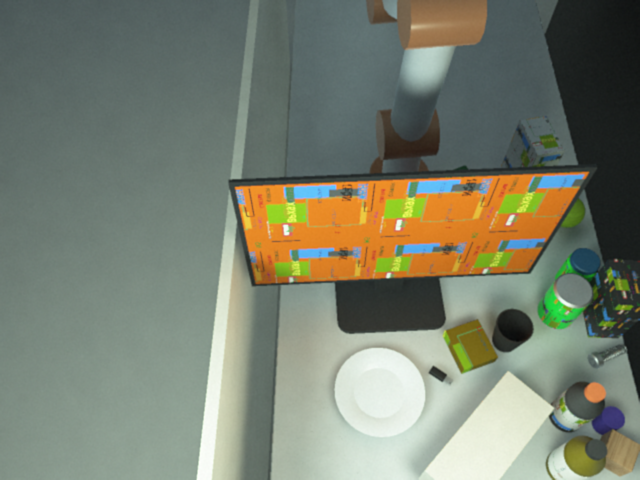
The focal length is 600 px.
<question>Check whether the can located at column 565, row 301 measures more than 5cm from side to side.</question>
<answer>Yes</answer>
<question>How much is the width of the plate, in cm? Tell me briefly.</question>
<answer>I'd put it at 16.8cm.</answer>
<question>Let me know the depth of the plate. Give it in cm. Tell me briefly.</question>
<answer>Estimated at 114.9cm.</answer>
